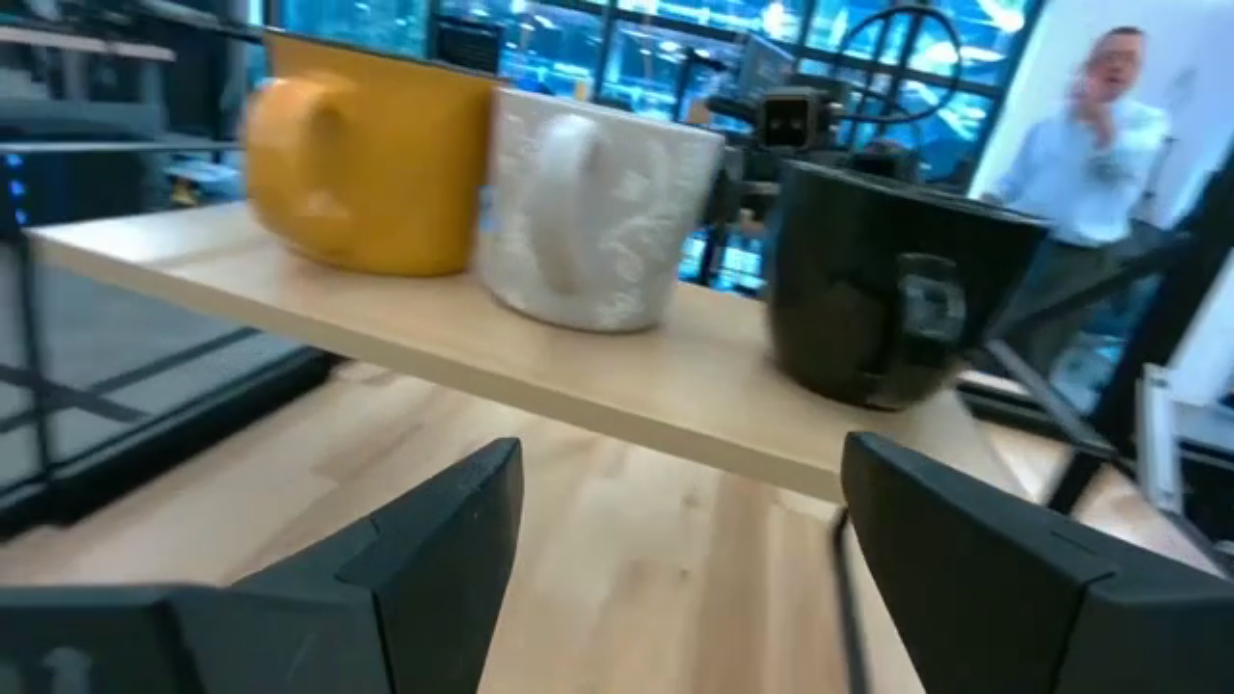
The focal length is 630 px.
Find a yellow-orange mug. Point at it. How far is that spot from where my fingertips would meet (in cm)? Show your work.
Where the fingertips would meet: at (680, 462), depth ≈ 11.0 cm
Yellow-orange mug: at (371, 149), depth ≈ 25.8 cm
Forward = object depth - fingertip depth = 25.8 - 11.0 = 14.8 cm
Right of the fingertips ≈ -11.4 cm
Down from the fingertips ≈ -10.4 cm
Total distance = sqrt(forward^2 + right^2 + down^2) = sqrt(14.8^2 + (-11.4)^2 + (-10.4)^2) = 21.4 cm
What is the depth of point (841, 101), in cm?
58.5
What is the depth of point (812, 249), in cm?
24.6
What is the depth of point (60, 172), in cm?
231.3
